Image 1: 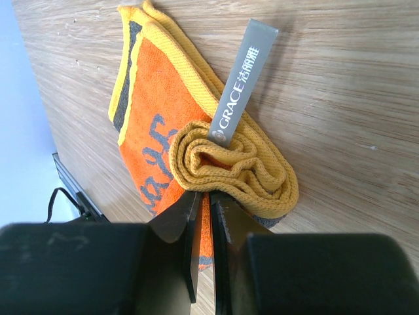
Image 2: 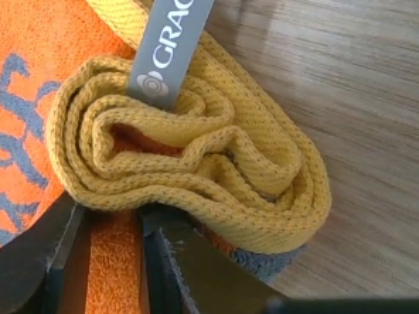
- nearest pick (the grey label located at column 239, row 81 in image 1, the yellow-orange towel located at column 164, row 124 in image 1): the grey label
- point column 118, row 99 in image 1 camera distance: 0.219 metres
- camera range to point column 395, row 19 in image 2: 0.108 metres
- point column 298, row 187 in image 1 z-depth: 0.123 metres
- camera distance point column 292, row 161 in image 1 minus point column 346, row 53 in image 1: 0.032 metres
